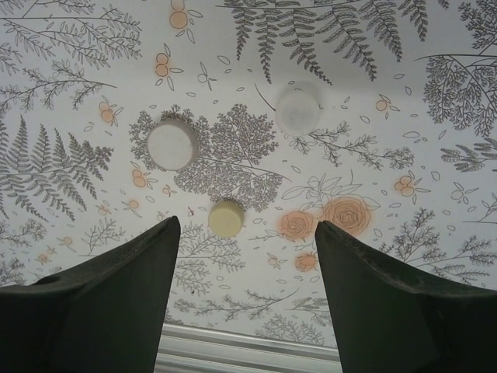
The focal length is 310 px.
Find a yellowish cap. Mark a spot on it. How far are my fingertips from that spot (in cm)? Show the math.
Where the fingertips would meet: at (246, 224), depth ≈ 14.9 cm
Yellowish cap: at (226, 218), depth ≈ 25.7 cm
Ahead = object depth − fingertip depth = 25.7 − 14.9 = 10.8 cm
Right of the fingertips ≈ -1.8 cm
Down from the fingertips ≈ 0.9 cm
Distance = √(ahead² + right² + down²) = √(10.8² + (-1.8)² + 0.9²) = 11.0 cm
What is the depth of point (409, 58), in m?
0.204
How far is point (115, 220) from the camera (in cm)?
28.5
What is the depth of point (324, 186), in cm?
24.6
